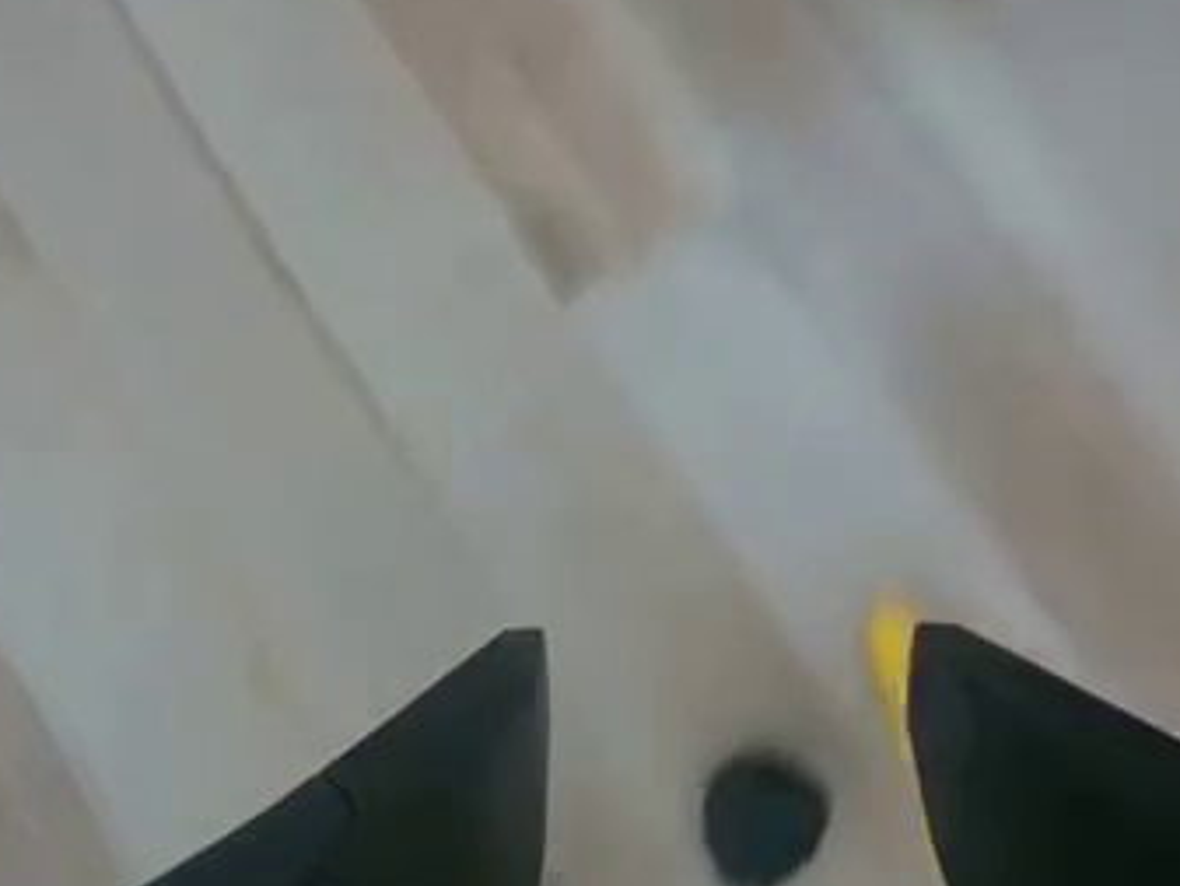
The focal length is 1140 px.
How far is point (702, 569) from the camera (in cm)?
22.8
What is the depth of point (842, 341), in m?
0.229
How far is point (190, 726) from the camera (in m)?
0.233
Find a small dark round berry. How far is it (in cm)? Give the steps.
Location: (765, 824)
Edge pixels: (718, 881), (796, 764)
Size in pixels = √((796 − 718)² + (881 − 764)²) = 141 px
True size ≈ 2.8 cm
Distance = focal length × true size ÷ size in pixels = 1140 × 2.8 ÷ 141 = 22.6 cm
